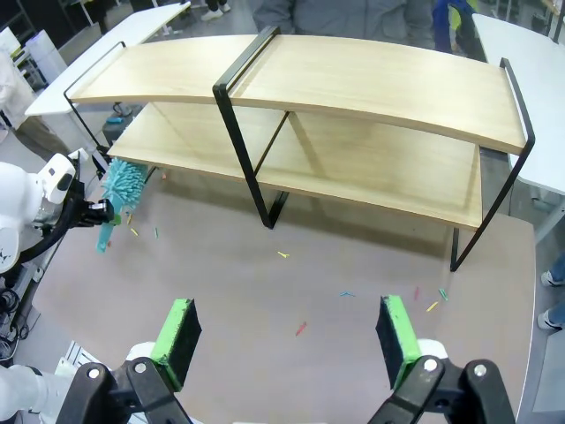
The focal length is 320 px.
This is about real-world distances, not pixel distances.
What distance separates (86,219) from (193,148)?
10.35 inches

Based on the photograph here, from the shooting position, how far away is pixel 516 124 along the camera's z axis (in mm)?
311

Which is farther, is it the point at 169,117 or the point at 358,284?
the point at 169,117

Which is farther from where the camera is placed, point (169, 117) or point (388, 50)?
point (169, 117)

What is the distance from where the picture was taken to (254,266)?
2.126ft

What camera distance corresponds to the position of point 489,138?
1.000ft

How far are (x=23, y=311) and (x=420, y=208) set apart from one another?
253.1 centimetres

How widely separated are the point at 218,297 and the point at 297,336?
17.9 centimetres

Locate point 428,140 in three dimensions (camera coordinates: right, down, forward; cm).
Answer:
(27.3, -14.5, 54.6)

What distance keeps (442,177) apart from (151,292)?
2.060 ft

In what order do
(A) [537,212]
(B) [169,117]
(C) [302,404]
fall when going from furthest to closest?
1. (A) [537,212]
2. (B) [169,117]
3. (C) [302,404]

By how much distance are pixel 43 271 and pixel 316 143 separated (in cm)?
218.5

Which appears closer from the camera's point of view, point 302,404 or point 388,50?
point 388,50

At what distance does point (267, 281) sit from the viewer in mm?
625

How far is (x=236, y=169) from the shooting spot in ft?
1.909

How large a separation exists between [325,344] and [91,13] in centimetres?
546.3

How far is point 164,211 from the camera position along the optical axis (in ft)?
2.509

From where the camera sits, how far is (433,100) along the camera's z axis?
1.147 ft

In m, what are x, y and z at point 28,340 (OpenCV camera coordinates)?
(-1.747, 0.842, 1.575)

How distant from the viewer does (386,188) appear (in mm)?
504

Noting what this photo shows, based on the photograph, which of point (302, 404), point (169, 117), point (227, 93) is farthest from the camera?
point (169, 117)

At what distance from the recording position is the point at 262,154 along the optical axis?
0.594 metres

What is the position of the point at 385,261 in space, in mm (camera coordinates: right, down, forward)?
(202, 86, 604)
